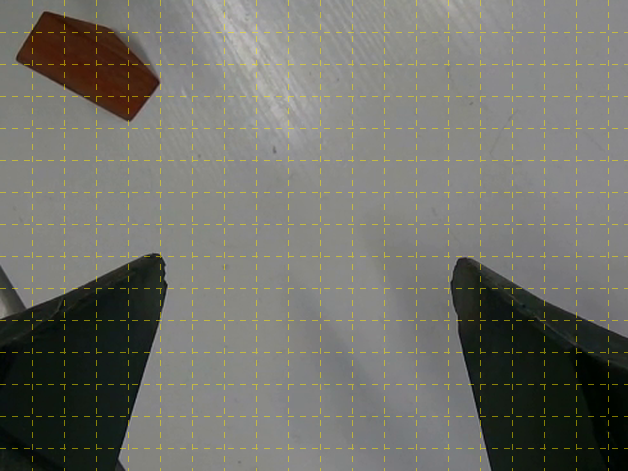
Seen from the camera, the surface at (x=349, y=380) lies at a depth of 25.9 centimetres.
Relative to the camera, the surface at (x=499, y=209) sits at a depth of 22.0 centimetres.
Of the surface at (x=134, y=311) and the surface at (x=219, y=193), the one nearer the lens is the surface at (x=134, y=311).
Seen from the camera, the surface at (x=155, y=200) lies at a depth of 27.1 centimetres.
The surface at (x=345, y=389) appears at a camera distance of 26.0 centimetres.
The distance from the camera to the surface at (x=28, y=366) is 8.5 centimetres.
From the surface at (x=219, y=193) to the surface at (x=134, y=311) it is 13.6 centimetres.
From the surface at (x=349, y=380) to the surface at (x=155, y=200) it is 13.9 centimetres.
